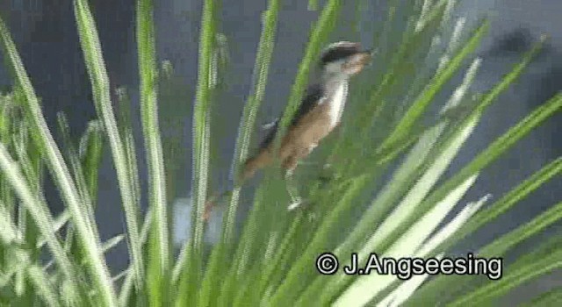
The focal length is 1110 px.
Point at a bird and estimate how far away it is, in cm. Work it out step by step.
Position in the image: (309, 117)
Edges: (205, 218), (360, 43)
Apparent size = sqrt((360 - 205)^2 + (218 - 43)^2) = 234 px
Physical size: about 22.0 cm
Depth = focal length * physical size / apparent size = 1110 * 22.0 / 234 = 104.4 cm
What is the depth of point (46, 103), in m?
1.126
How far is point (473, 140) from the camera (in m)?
1.061
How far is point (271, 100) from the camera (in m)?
1.071
